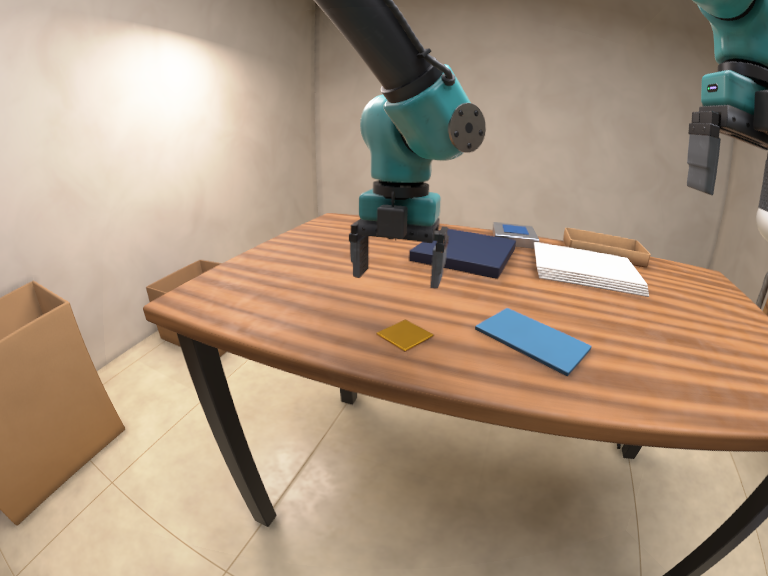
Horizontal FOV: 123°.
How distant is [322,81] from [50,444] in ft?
11.124

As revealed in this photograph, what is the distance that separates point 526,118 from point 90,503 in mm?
3531

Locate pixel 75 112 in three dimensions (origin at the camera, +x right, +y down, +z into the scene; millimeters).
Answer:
(-1491, -848, 1124)

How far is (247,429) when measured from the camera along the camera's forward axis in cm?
128.3

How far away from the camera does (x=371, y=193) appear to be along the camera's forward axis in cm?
42.4

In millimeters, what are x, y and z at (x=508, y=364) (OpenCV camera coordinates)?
(164, 101, 445)

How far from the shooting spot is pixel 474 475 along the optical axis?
110.5 cm

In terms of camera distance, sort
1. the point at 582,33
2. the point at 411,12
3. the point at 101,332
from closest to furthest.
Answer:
1. the point at 101,332
2. the point at 582,33
3. the point at 411,12

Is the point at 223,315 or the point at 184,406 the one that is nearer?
the point at 223,315

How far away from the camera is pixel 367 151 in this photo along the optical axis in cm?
312.4

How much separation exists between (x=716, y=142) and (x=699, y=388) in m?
0.357

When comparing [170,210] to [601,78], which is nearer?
[170,210]

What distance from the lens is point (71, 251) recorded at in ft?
4.234

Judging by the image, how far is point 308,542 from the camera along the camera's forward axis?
0.868m

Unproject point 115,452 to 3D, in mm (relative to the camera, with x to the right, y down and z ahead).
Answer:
(-1088, 667, 1057)

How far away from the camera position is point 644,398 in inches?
14.15

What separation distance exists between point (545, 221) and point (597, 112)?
1.047m

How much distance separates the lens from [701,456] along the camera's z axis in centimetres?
97.9

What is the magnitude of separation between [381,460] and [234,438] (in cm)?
62.0

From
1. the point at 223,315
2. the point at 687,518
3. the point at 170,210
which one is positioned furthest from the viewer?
the point at 170,210

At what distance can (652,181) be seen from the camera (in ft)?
7.551

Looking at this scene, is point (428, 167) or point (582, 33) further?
point (582, 33)

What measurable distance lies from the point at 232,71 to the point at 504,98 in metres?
2.099
